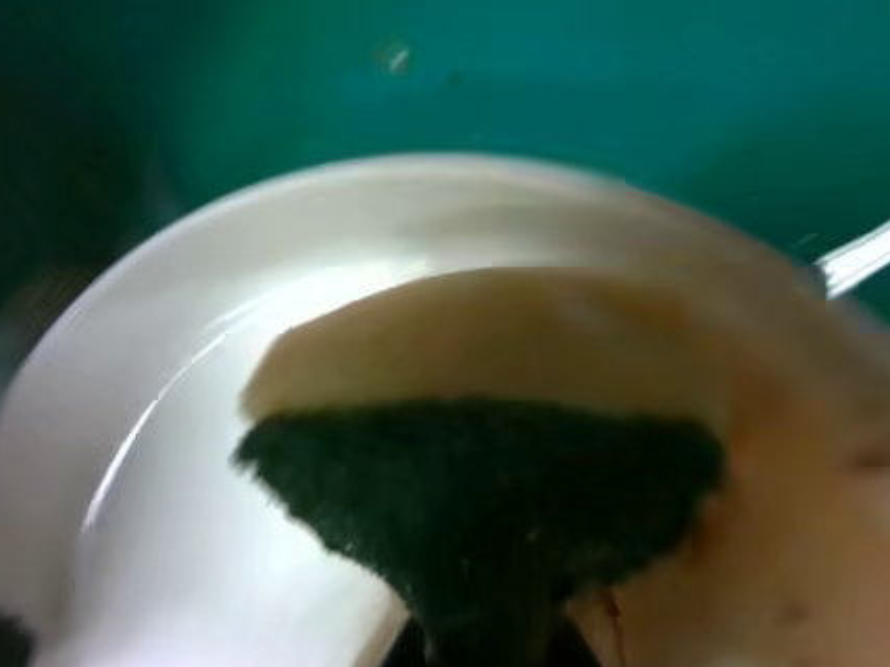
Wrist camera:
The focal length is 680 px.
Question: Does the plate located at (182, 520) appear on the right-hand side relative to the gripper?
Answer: no

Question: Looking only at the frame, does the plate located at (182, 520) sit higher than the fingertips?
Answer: Yes.

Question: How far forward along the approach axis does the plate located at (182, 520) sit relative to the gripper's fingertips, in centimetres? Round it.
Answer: 4 centimetres in the pointing direction.

